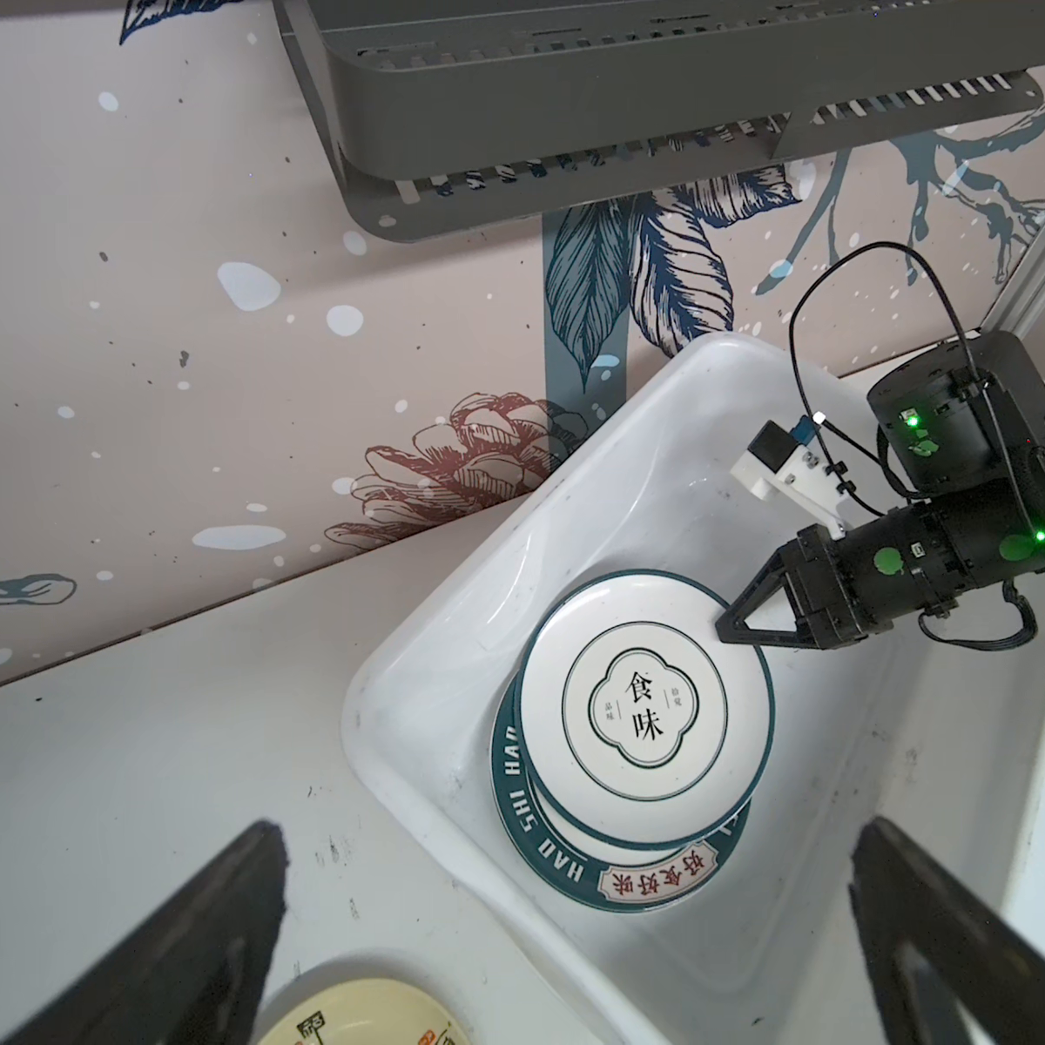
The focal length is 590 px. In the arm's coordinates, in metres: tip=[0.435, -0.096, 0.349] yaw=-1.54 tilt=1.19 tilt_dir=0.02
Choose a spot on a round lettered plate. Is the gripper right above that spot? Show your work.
Round lettered plate: pixel (643, 702)
Where the gripper would land: (555, 984)
Gap right in the image ~ 0.066 m
Gap up in the image ~ 0.165 m
Image right, in the arm's axes = (cos(yaw), sin(yaw)) = (cos(-1.54), sin(-1.54)) = (0.031, -1.000)
Image up, in the arm's axes = (-sin(yaw), cos(yaw)) = (1.000, 0.031)
Move = gap right * image right + gap up * image up = 0.066 * (0.031, -1.000) + 0.165 * (1.000, 0.031) = (0.167, -0.061) m
Target = tip + move = (0.435, -0.096) + (0.167, -0.061) = (0.602, -0.157) m
Length of the move = sqrt(0.167**2 + (-0.061)**2) = 0.178 m
Lined up (within 0.02 m)? 0.178 >= 0.02, so no
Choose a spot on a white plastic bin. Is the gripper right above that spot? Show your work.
White plastic bin: pixel (927, 734)
Where the gripper would land: (555, 984)
Gap right in the image ~ 0.273 m
Gap up in the image ~ 0.143 m
Image right, in the arm's axes = (cos(yaw), sin(yaw)) = (cos(-1.54), sin(-1.54)) = (0.031, -1.000)
Image up, in the arm's axes = (-sin(yaw), cos(yaw)) = (1.000, 0.031)
Move = gap right * image right + gap up * image up = 0.273 * (0.031, -1.000) + 0.143 * (1.000, 0.031) = (0.151, -0.269) m
Target = tip + move = (0.435, -0.096) + (0.151, -0.269) = (0.586, -0.365) m
Length of the move = sqrt(0.151**2 + (-0.269)**2) = 0.308 m
Lined up (within 0.02 m)? 0.308 >= 0.02, so no
